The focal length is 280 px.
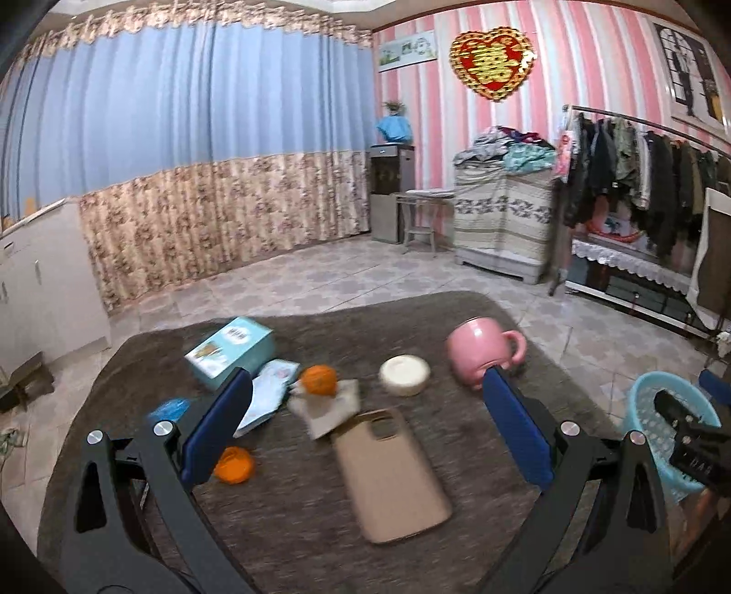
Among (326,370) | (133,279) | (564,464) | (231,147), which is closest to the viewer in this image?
(564,464)

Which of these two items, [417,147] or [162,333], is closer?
[162,333]

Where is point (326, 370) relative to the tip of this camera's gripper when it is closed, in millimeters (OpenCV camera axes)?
(-44, 54, 175)

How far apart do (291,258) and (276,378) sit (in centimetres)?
228.3

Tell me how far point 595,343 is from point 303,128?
111.57 inches

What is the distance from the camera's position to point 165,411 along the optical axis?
0.226m

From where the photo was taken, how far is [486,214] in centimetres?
191.1

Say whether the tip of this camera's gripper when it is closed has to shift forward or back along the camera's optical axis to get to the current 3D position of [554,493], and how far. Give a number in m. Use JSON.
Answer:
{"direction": "back", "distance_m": 0.090}

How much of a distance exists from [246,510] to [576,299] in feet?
7.040

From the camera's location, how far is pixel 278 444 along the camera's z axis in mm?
262

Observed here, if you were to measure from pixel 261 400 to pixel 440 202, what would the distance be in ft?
8.365

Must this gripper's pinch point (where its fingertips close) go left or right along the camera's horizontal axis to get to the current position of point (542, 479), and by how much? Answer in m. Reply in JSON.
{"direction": "right", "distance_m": 0.048}

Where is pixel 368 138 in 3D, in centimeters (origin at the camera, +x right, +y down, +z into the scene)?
(3.6, -167.8, 279.5)

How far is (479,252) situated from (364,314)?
6.022ft

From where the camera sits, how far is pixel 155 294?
73.41 inches

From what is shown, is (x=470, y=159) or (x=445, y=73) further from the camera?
(x=445, y=73)

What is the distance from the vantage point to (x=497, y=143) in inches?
68.23

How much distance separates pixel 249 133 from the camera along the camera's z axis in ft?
6.548

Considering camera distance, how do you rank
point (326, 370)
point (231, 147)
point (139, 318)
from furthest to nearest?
point (231, 147), point (139, 318), point (326, 370)

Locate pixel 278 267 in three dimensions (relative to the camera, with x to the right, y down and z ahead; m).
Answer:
(-0.731, -0.196, 2.304)

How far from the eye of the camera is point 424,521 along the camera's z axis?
0.176 m

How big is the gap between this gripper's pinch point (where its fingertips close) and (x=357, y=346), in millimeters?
282

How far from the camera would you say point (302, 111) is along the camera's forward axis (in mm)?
2230

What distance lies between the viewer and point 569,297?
163.2cm

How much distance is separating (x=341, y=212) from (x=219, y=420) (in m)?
2.970

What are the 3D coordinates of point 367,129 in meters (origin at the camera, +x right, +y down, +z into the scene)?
(0.021, -1.780, 2.756)
